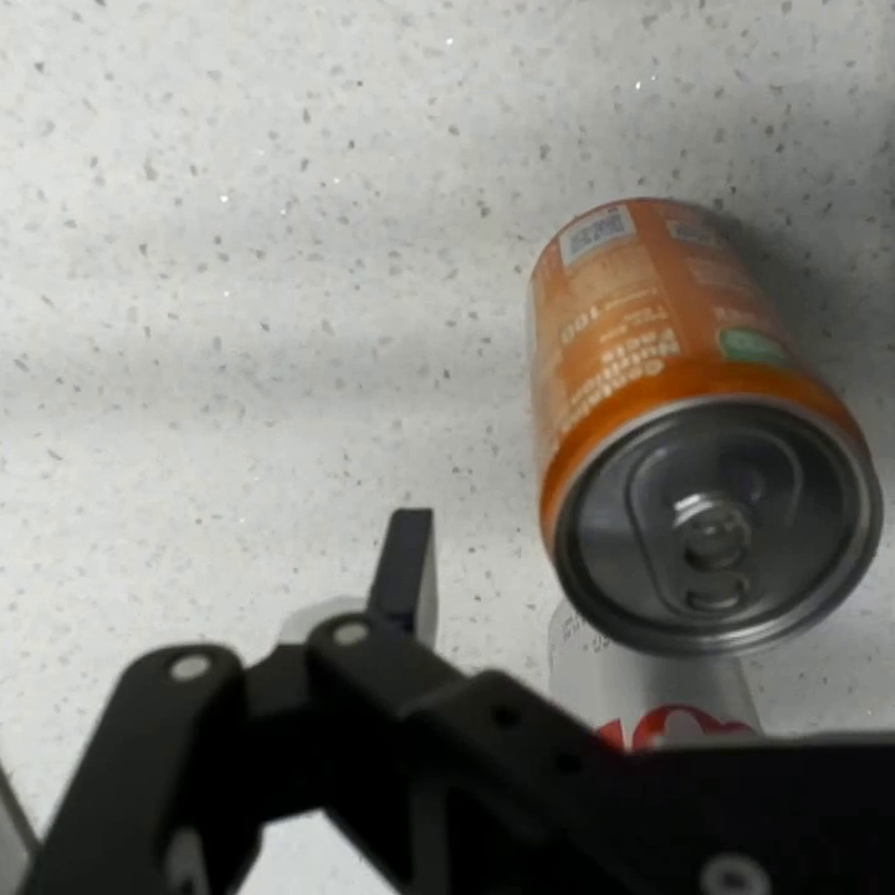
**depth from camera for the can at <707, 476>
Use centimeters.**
~14.4 cm.

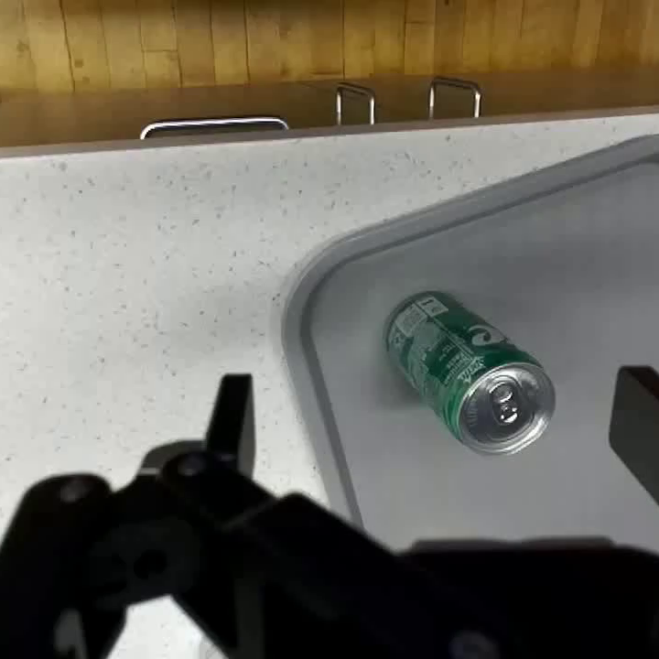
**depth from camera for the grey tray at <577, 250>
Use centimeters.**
~43.7 cm.

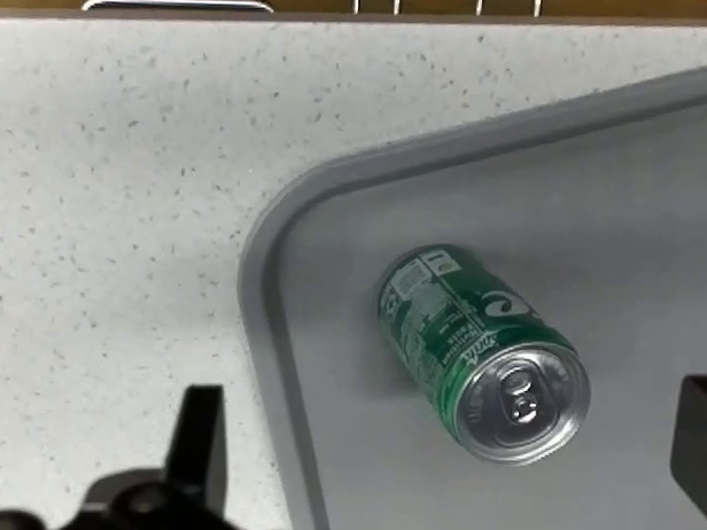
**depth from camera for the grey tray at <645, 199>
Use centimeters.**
~40.8 cm.

